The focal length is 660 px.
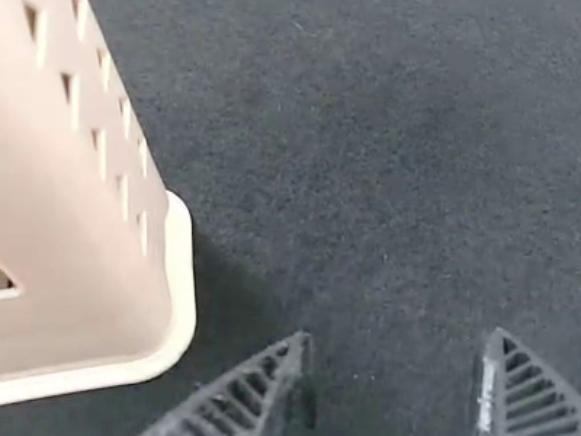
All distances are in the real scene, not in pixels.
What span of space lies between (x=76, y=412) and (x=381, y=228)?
103 millimetres

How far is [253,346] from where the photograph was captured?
191 millimetres

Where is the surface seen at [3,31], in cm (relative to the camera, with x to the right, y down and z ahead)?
(-4.3, -2.8, 10.5)

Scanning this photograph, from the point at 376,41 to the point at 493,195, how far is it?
81 millimetres

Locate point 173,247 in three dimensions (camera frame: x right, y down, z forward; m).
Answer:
(-0.034, 0.009, 0.198)

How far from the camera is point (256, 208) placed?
0.712 ft

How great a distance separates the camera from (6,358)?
174 millimetres

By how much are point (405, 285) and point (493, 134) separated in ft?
0.214

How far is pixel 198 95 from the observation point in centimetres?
24.7

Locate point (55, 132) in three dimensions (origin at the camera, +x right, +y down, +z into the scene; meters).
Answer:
(-0.041, -0.015, 0.120)

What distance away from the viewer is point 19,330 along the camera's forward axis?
16.4 cm

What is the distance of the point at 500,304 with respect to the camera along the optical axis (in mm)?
188

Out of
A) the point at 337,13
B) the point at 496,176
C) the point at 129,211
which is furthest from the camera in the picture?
the point at 337,13

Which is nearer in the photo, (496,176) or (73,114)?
(73,114)

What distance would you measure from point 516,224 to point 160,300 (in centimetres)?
10.9

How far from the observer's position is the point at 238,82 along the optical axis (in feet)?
0.813

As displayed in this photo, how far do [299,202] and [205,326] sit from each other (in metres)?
0.050

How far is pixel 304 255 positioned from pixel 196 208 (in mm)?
40

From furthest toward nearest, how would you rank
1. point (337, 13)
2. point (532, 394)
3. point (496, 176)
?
point (337, 13) > point (496, 176) > point (532, 394)

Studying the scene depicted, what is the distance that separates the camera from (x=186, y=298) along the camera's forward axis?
19.4cm

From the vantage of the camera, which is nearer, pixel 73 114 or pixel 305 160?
pixel 73 114

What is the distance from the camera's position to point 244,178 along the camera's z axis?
0.736 feet
